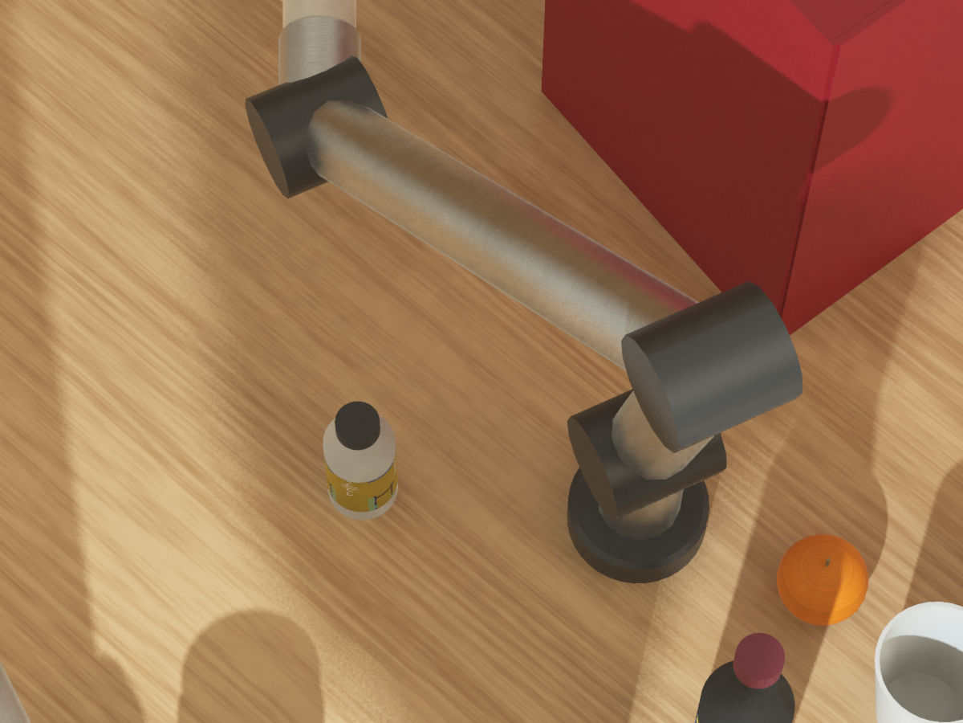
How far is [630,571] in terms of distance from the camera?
208.9 centimetres

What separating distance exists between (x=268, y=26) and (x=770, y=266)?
0.449 metres

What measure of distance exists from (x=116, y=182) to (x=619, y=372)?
0.395 metres

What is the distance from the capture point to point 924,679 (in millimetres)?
2081

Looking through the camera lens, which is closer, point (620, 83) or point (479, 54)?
point (620, 83)

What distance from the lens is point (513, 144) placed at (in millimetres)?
2255

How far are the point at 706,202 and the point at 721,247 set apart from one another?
4.3cm

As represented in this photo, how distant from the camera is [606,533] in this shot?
2.091 metres

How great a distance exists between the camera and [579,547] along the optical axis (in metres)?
2.107

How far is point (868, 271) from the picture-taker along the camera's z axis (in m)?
2.199

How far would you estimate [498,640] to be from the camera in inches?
82.52

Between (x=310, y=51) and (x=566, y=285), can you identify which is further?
(x=310, y=51)

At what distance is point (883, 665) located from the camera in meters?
2.031

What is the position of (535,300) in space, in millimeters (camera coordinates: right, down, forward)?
(33, -37, 1870)

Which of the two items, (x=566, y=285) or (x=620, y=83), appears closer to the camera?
(x=566, y=285)

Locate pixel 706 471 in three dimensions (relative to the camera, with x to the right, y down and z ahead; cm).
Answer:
(14.7, 7.1, 199.5)

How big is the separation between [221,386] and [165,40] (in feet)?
0.942
